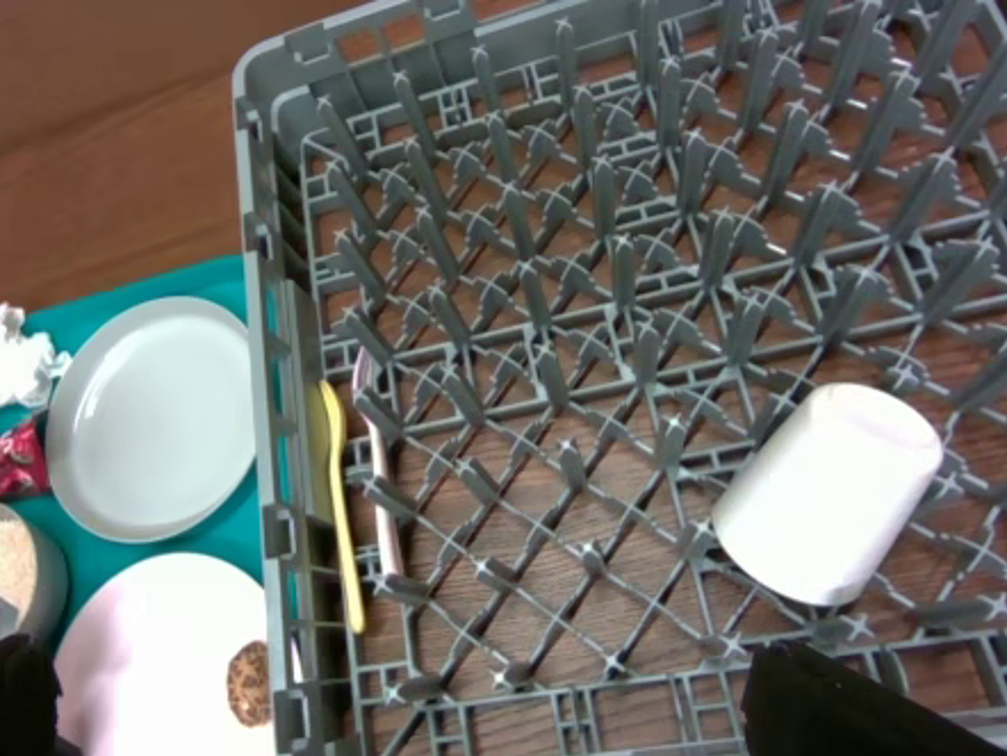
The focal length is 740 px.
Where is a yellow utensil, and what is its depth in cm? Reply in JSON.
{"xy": [326, 390], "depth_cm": 47.8}
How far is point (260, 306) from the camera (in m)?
0.44
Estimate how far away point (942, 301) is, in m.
0.40
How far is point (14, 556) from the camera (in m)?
0.54
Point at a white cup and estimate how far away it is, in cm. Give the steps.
Location: (819, 502)
Opposite edges: (763, 585), (890, 395)
Apparent size = sqrt((890 - 763)^2 + (585 - 395)^2) = 229 px
Real size ≈ 10.2 cm
Distance from the camera = focal length * real size / apparent size = 740 * 10.2 / 229 = 33.0 cm
